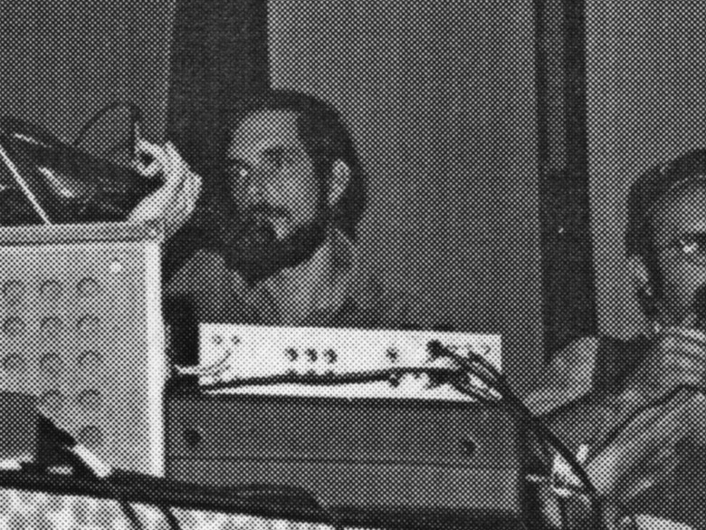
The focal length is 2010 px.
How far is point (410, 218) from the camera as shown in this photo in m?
2.80

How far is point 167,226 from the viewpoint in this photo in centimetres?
263

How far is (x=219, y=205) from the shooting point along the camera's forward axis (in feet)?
8.83

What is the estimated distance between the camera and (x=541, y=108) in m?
2.89

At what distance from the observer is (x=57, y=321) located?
59.5 inches

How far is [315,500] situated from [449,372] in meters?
0.28

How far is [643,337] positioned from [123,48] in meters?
0.85

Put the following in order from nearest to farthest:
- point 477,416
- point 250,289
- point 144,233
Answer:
point 144,233
point 477,416
point 250,289

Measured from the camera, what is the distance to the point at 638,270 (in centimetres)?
290

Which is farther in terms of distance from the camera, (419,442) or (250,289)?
(250,289)

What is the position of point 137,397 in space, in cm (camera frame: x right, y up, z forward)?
(-16, -10, 150)

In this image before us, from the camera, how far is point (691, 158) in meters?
2.97

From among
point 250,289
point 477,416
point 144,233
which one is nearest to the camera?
point 144,233

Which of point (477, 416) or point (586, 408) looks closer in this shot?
point (477, 416)

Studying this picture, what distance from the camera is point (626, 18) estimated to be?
2972 mm

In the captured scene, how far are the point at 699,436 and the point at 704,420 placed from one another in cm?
2

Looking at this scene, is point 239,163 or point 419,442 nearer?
point 419,442

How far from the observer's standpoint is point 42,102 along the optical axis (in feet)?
8.42

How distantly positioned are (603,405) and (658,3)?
2.01ft

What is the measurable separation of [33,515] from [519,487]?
2.29ft

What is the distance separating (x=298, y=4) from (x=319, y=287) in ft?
1.30

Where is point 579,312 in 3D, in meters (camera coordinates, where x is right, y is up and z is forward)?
(0.32, -0.07, 2.86)

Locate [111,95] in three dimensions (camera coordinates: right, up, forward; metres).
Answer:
(-0.31, 0.22, 2.62)
